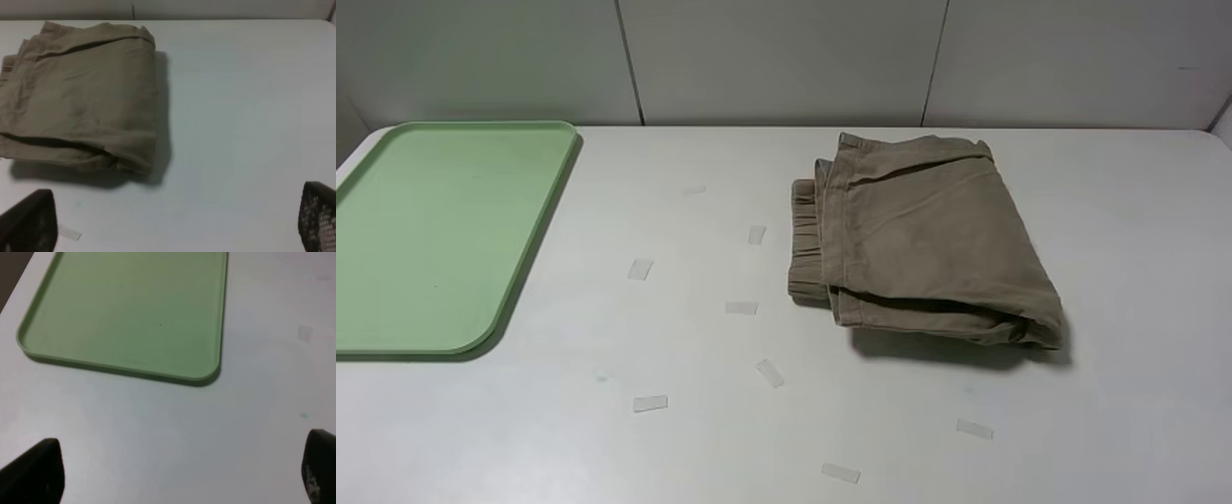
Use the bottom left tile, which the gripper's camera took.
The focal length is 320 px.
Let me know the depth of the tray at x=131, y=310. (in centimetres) About 45.9 centimetres
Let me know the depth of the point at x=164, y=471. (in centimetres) About 34.3 centimetres
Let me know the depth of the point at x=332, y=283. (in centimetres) About 51.9 centimetres
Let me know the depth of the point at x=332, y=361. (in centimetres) About 43.5 centimetres
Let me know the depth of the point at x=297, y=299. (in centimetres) About 49.4 centimetres
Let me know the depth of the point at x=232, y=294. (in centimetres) About 49.2 centimetres
